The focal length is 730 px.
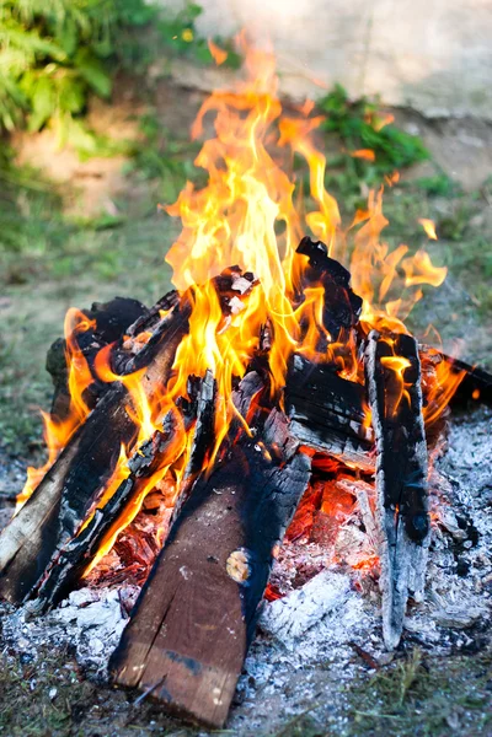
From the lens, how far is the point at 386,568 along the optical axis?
259 centimetres

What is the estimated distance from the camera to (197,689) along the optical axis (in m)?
2.29

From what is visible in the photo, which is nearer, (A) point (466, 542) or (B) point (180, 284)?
(A) point (466, 542)

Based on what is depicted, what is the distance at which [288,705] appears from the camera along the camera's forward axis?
2305mm

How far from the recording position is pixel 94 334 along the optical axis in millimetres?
3764

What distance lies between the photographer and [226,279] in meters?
3.33

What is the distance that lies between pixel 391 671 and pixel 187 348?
5.11 feet

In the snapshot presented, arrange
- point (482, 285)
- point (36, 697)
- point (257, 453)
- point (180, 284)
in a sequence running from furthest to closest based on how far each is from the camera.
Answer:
point (482, 285), point (180, 284), point (257, 453), point (36, 697)

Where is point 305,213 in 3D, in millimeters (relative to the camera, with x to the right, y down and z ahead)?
(549, -1433, 6738)

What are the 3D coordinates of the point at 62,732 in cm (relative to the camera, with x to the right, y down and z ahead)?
(-58, 115, 230)

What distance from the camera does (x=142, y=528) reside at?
3.13 meters

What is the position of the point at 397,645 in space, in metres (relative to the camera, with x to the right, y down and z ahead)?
(0.52, 0.94, 2.49)

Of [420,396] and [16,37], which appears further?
[16,37]

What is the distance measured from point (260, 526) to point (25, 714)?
0.99 metres

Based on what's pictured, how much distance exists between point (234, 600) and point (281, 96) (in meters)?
5.96

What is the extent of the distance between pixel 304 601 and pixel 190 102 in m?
6.25

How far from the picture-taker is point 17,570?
2.91m

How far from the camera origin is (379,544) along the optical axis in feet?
8.73

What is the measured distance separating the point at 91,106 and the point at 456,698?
7.30 meters

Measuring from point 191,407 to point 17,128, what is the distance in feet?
19.9

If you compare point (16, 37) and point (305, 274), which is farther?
point (16, 37)

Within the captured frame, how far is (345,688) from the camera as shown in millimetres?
2338

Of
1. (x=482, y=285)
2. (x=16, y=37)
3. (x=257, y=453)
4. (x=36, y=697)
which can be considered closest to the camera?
(x=36, y=697)
